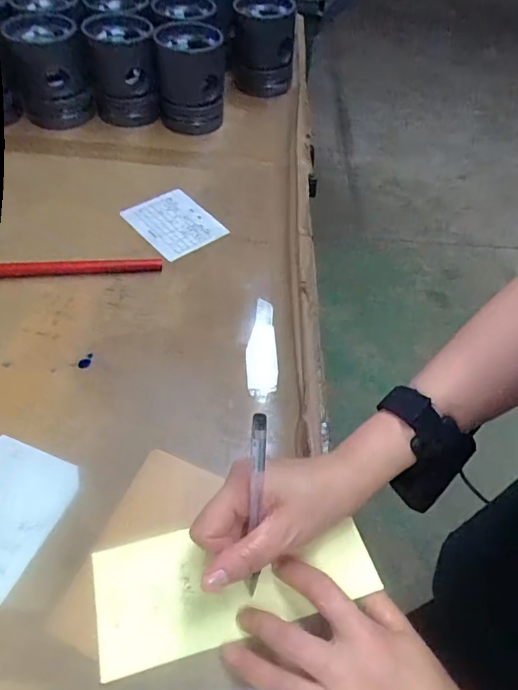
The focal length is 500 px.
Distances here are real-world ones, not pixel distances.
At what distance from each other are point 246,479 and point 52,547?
161 millimetres

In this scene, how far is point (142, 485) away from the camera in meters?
0.398

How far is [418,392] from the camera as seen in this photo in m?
0.355

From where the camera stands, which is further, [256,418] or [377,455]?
[377,455]

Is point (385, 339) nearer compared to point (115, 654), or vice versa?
point (115, 654)

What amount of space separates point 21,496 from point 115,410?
9.8cm

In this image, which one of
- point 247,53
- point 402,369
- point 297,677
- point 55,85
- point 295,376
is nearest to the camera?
point 297,677

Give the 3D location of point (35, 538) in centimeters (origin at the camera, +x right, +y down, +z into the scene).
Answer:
(-16.3, 14.1, 36.2)

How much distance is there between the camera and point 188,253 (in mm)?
571

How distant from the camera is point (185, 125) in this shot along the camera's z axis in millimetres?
758

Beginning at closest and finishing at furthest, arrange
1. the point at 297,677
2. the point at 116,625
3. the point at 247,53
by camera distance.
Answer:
the point at 297,677, the point at 116,625, the point at 247,53

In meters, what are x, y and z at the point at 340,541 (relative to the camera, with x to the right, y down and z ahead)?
(0.060, 0.146, 0.364)

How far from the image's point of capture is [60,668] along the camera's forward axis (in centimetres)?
31.2

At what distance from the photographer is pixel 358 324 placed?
1.736m

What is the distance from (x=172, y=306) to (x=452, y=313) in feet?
5.203

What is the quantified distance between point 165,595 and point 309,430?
0.171 meters

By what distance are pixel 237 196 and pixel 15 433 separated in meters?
0.391

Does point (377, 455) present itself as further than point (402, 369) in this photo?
No

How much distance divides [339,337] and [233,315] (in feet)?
4.018

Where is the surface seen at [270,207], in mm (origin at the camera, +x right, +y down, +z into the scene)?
(14, -173, 629)

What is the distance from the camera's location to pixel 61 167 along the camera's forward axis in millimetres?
676

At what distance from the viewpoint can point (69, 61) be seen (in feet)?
2.204

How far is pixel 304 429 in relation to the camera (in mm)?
428
